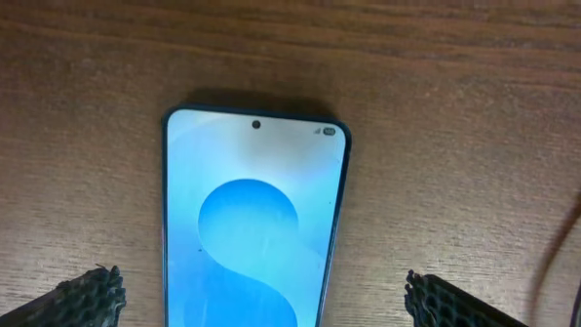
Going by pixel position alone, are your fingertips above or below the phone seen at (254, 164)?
below
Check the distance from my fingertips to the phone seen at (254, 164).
2.1 inches
